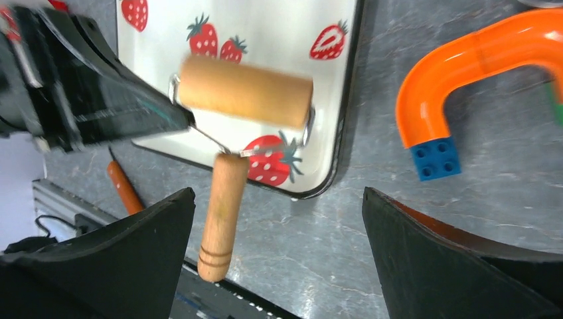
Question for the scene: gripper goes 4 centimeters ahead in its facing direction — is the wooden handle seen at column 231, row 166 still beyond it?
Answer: yes
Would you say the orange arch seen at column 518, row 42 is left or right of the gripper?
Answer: right
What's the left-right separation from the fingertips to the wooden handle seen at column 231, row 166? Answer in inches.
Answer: 1.5 inches left
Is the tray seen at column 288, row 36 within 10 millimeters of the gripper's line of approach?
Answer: no
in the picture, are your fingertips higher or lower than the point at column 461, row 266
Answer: higher
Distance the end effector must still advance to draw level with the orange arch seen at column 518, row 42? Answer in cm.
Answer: 9.1 centimeters
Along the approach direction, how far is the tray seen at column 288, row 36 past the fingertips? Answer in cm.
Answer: 20.3 centimeters
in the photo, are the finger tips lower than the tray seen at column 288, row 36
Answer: yes
